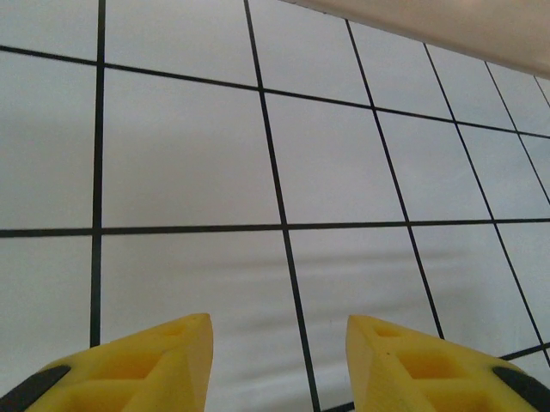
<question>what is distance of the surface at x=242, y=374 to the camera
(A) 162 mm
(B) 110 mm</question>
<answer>A</answer>
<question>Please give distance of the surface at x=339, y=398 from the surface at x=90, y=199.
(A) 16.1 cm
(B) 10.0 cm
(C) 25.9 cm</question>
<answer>A</answer>
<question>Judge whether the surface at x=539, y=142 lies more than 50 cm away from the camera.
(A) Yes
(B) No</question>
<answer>B</answer>
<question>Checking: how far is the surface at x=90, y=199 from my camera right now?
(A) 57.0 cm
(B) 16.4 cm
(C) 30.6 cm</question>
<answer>B</answer>
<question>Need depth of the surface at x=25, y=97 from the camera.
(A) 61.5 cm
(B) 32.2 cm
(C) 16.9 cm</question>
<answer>C</answer>
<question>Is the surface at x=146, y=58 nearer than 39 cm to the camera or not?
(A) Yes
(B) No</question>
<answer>A</answer>
